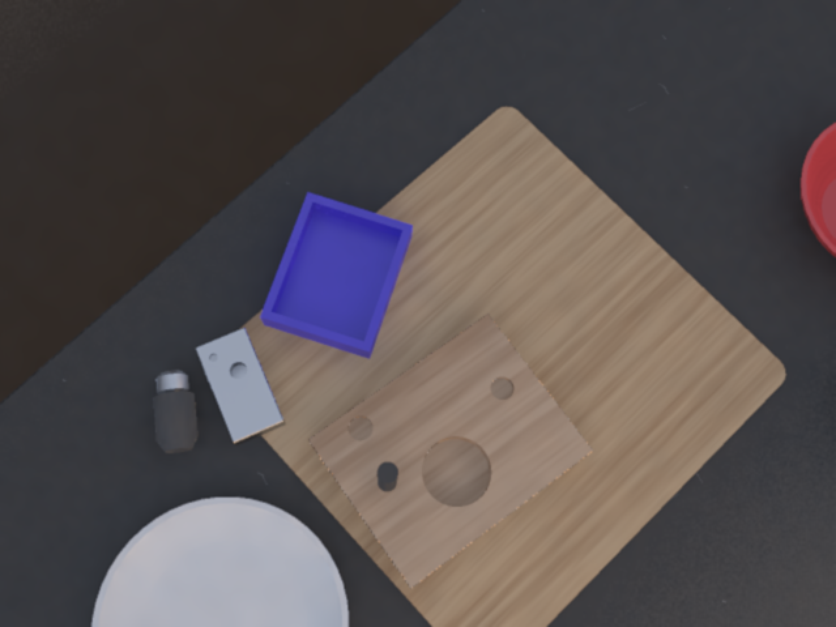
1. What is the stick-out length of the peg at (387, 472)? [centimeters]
5
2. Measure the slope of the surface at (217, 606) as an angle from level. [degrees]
0
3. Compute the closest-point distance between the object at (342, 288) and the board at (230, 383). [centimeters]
1
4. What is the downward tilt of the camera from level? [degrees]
74
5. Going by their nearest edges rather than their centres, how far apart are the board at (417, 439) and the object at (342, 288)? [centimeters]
2
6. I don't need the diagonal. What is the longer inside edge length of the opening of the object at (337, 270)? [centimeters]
7
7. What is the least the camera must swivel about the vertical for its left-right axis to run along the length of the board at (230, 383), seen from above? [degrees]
66
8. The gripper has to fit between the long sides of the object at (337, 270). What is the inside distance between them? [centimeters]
6
